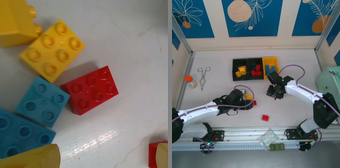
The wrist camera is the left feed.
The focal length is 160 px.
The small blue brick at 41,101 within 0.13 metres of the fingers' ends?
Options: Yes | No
Yes
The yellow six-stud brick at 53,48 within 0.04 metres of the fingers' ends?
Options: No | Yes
No
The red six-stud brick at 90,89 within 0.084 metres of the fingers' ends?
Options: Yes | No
Yes
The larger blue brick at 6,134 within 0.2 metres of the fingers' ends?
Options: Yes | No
Yes
